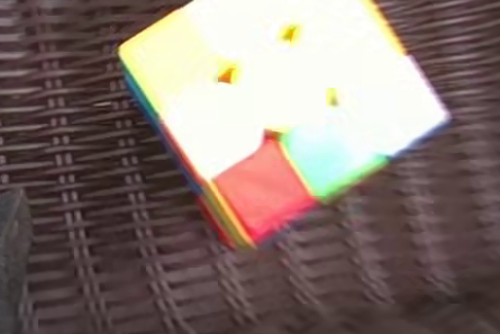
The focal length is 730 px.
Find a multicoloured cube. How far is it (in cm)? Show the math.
Pixel: (282, 86)
Opposite edges: (174, 153), (387, 20)
Apparent span = √((387 - 174)² + (153 - 20)²) = 251 px
Real span ≈ 6.3 cm
Depth = focal length × real span / apparent span = 730 × 6.3 / 251 = 18.3 cm
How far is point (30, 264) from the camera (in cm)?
24.1
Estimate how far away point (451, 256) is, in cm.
24.5
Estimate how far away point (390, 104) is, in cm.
18.1
